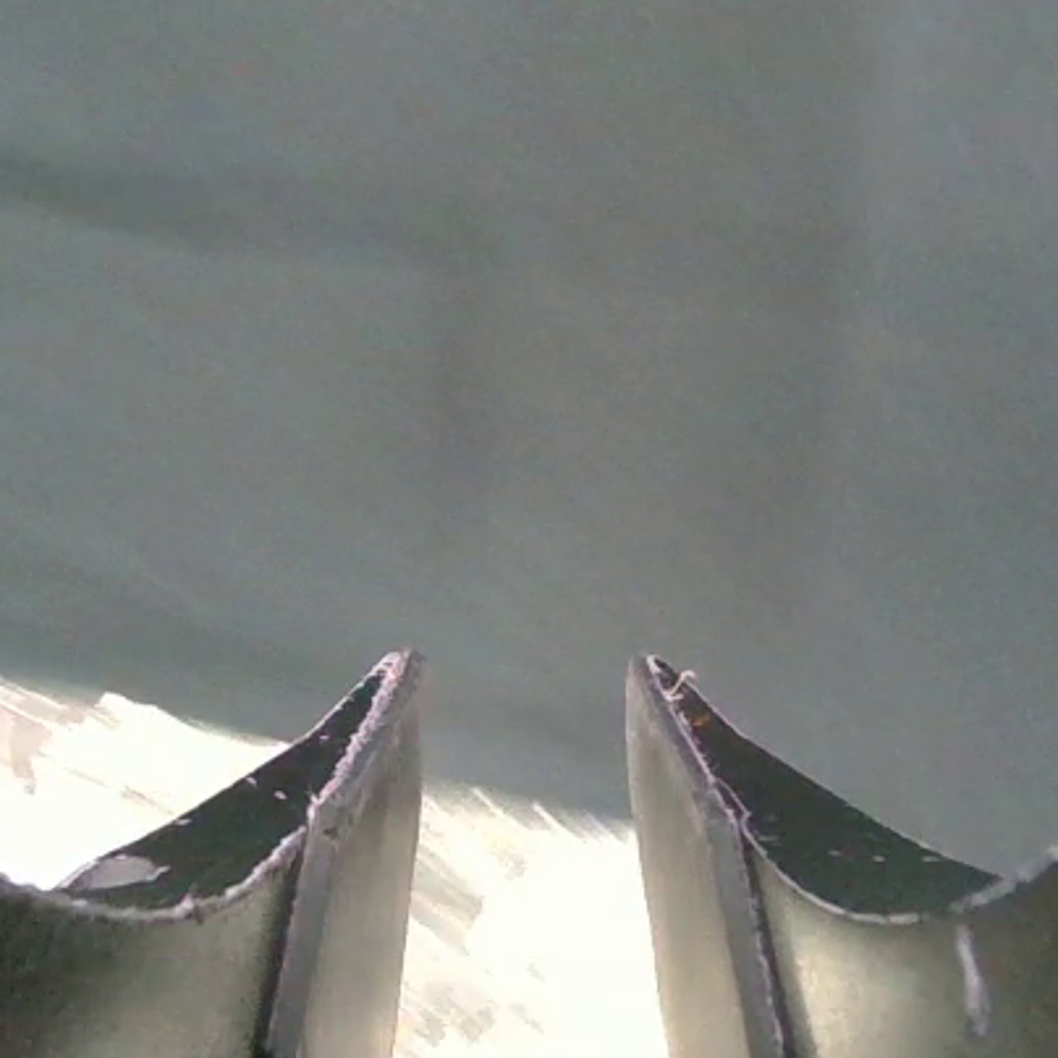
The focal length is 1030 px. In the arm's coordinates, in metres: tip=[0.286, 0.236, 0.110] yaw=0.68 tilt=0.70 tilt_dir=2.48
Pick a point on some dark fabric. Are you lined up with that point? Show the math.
Dark fabric: at (823, 307)
Going straight down, the gripper lands at: (607, 548)
Gap right in the image ≈ 0.047 m
Gap up in the image ≈ 0.056 m
Image right, in the arm's axes = (cos(yaw), sin(yaw)) = (cos(0.68), sin(0.68)) = (0.778, 0.629)
Image up, in the arm's axes = (-sin(yaw), cos(yaw)) = (-0.629, 0.778)
Move = gap right × image right + gap up × image up = 0.047 × (0.778, 0.629) + 0.056 × (-0.629, 0.778) = (0.001, 0.073) m
Target = tip + move = (0.286, 0.236) + (0.001, 0.073) = (0.287, 0.309) m
Distance to move = √(0.001² + 0.073²) = 0.073 m
Lined up (within 0.02 m)? 0.073 ≥ 0.02, so no
